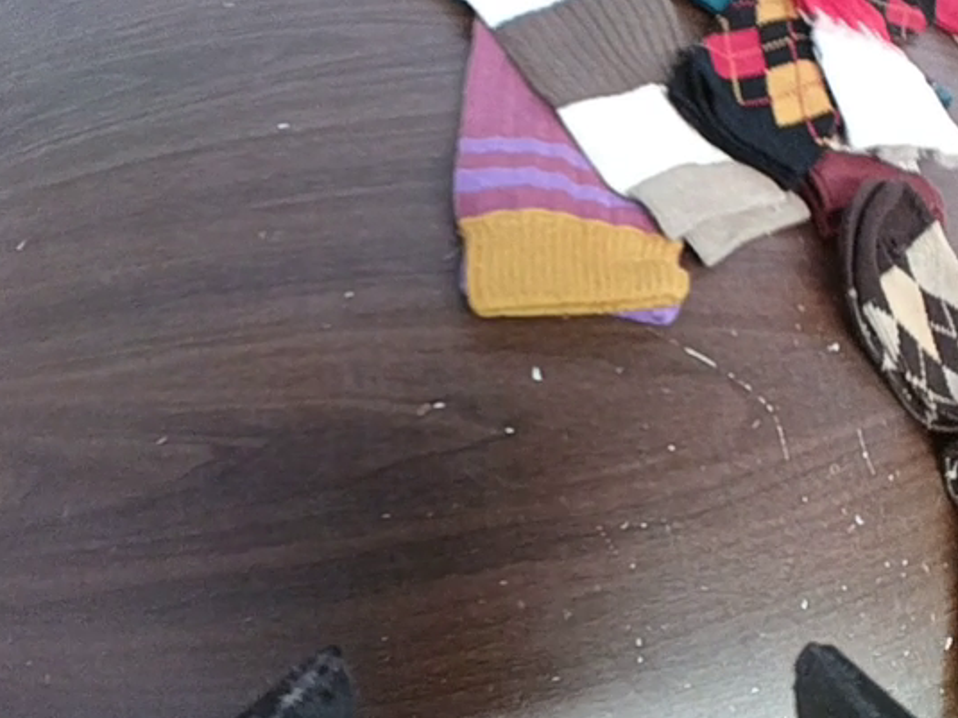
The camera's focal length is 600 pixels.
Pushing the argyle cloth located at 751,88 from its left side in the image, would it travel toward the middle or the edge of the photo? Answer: The edge
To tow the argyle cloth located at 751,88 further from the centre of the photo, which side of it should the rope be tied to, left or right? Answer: Right
